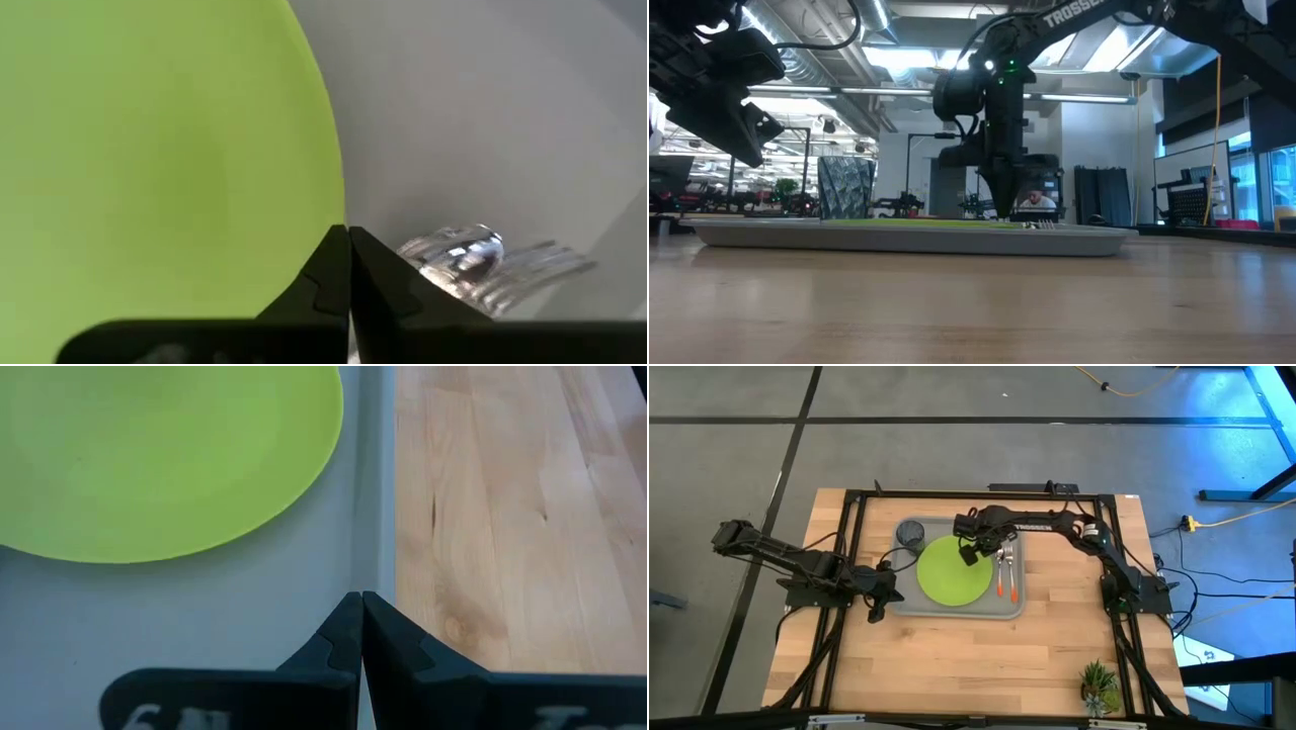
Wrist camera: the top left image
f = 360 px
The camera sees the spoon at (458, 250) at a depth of 13.0 cm.
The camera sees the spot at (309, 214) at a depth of 13.1 cm.
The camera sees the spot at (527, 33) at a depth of 12.2 cm.
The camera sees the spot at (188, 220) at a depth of 13.9 cm.
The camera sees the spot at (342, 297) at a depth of 6.3 cm.
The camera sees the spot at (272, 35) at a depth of 11.7 cm.
